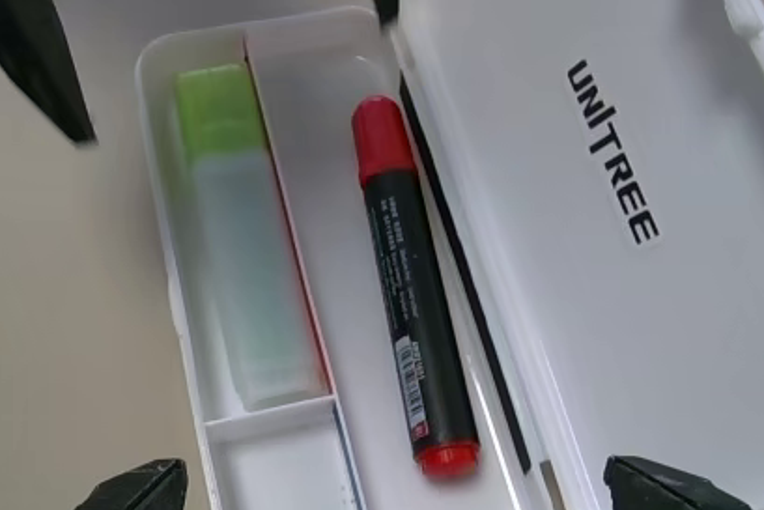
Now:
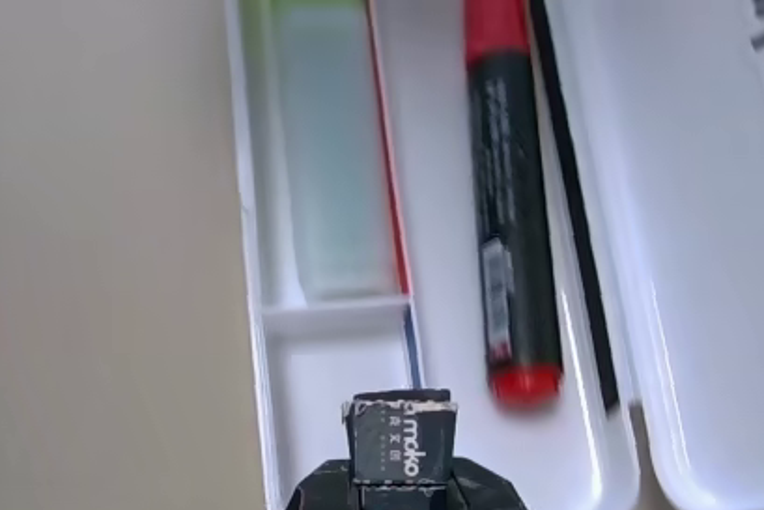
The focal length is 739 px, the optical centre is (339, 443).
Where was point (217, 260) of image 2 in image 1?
[162, 382]
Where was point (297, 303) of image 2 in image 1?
[237, 411]
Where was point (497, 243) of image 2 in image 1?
[406, 337]
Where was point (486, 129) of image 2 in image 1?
[384, 240]
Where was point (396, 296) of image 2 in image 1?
[323, 394]
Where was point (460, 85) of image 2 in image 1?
[359, 202]
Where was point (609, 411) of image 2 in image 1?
[527, 474]
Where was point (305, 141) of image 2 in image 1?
[228, 268]
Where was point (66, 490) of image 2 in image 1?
out of view
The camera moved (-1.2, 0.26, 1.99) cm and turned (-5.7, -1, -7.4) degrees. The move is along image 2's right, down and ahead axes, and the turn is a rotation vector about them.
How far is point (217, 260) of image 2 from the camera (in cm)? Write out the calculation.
In image 1: (162, 382)
Lens distortion: small
With the camera's turn undone = (162, 382) rotated by (5.7, 1, 7.4) degrees = (187, 286)
Shift in x = 187 − 217 = -30 px
Pixels from centre = 187 − 339 = -152 px
Depth = (focal length × move right − pixels from centre × move ahead) / shift = (739 × (-1.2) − (-152) × 1.99) / (-30) = (-886.8 − (-302.48)) / (-30) = -584.32 / (-30) = 19.5 cm
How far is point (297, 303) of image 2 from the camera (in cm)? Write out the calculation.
In image 1: (237, 411)
Lens distortion: small
With the camera's turn undone = (237, 411) rotated by (5.7, 1, 7.4) degrees = (259, 325)
Shift in x = 259 − 297 = -38 px
Pixels from centre = 259 − 339 = -80 px
Depth = (focal length × move right − pixels from centre × move ahead) / shift = (739 × (-1.2) − (-80) × 1.99) / (-38) = (-886.8 − (-159.2)) / (-38) = -727.6 / (-38) = 19.1 cm
